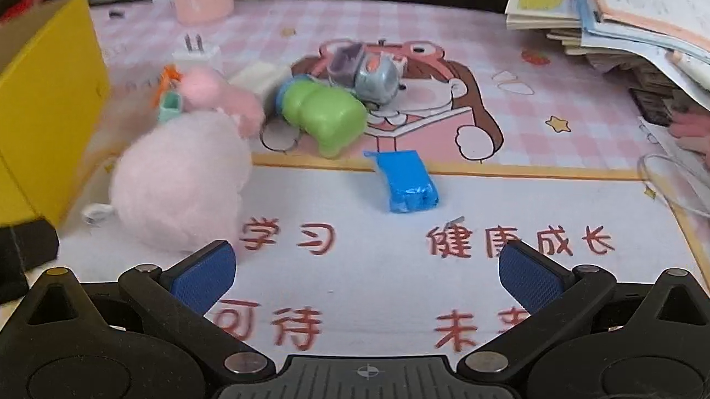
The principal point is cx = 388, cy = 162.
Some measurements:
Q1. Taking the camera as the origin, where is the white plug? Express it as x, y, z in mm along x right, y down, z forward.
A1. (-157, -89, 352)

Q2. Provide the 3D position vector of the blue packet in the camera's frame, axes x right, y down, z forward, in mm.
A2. (26, 23, 273)

